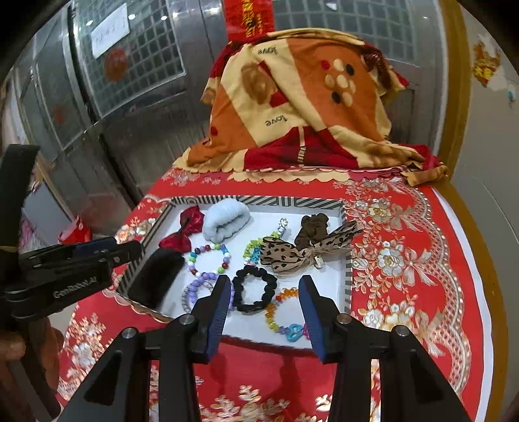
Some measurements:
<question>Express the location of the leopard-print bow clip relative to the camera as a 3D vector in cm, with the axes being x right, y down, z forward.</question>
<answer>(2.4, 3.1, 25.6)</answer>
